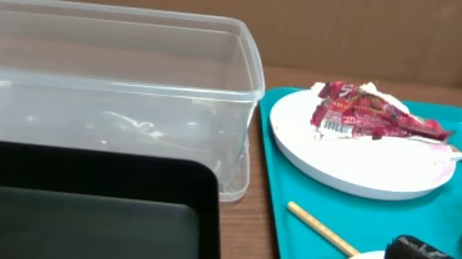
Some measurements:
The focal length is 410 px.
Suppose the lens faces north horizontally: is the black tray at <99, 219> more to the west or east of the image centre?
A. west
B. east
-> A
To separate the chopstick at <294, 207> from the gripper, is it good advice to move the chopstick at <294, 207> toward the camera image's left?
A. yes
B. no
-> B
